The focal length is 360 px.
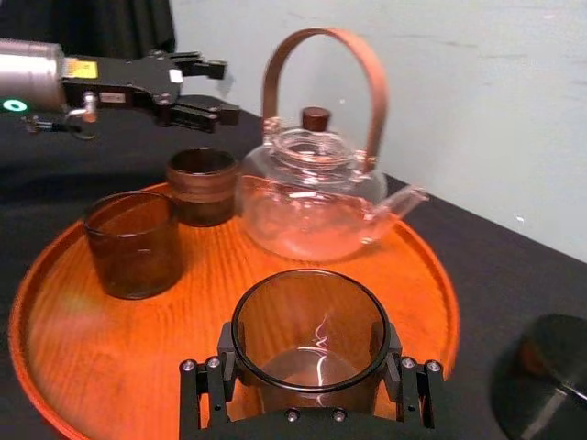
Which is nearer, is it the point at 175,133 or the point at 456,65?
the point at 456,65

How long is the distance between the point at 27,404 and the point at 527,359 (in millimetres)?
280

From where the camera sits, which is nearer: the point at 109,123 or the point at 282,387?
the point at 282,387

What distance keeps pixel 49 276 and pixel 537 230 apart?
0.48 metres

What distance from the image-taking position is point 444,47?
16.54 inches

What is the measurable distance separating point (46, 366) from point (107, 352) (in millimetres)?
34

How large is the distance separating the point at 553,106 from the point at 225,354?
39.4 centimetres

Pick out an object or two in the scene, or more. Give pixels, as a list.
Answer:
- glass [310, 332]

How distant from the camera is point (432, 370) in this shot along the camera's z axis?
0.488 feet

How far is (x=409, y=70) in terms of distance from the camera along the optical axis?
18.13 inches

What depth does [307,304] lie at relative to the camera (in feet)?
0.63

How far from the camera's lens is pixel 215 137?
0.60 meters

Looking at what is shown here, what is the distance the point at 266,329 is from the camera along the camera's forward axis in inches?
7.38

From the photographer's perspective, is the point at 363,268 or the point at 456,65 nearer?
the point at 363,268

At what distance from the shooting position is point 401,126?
49.3 centimetres

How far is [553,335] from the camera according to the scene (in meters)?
0.20

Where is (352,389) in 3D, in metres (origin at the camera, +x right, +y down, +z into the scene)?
(0.023, 0.067, 0.147)

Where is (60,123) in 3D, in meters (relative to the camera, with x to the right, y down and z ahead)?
(-0.228, -0.099, 0.346)
